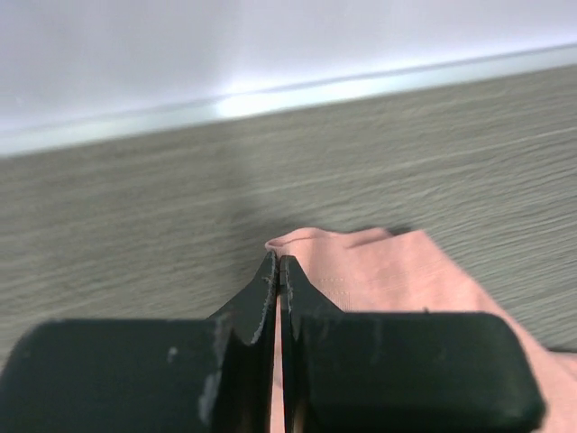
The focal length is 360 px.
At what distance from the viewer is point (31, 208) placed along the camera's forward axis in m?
0.171

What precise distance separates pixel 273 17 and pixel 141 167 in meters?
0.098

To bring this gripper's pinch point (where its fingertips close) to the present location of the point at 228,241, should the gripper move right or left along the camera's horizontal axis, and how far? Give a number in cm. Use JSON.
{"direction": "left", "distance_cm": 2.8}

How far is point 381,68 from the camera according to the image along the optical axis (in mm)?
204

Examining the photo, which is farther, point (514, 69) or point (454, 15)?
point (514, 69)

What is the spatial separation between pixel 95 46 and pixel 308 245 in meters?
0.134

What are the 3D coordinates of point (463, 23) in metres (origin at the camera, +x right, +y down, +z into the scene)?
(0.096, -0.108, 0.193)

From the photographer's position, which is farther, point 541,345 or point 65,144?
point 541,345

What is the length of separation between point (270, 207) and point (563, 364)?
18.1 centimetres

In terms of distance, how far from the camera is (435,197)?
201 millimetres

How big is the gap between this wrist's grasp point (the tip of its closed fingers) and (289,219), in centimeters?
4.3

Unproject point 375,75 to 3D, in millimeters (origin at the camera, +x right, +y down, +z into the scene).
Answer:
(50, -83, 205)

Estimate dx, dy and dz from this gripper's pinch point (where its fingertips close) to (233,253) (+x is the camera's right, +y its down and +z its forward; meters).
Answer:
(-0.026, 0.000, 0.033)

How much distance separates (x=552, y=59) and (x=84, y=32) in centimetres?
26.2

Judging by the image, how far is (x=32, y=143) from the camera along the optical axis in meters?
0.174

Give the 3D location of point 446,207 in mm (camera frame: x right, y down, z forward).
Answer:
(90, -6, 201)

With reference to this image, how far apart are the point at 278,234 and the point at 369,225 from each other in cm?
5.0

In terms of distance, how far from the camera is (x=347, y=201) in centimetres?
19.3

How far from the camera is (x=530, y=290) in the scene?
0.662 feet

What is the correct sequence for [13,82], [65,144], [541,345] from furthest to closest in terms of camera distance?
1. [541,345]
2. [65,144]
3. [13,82]

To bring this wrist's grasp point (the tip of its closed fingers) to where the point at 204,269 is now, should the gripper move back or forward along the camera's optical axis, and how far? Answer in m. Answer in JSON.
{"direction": "forward", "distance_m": 0.030}

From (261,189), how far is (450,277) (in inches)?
4.34

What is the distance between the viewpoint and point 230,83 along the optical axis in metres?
0.185

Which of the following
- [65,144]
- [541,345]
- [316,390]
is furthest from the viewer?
[541,345]

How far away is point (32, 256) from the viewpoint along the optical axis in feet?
0.555

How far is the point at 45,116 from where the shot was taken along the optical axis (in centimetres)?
17.2
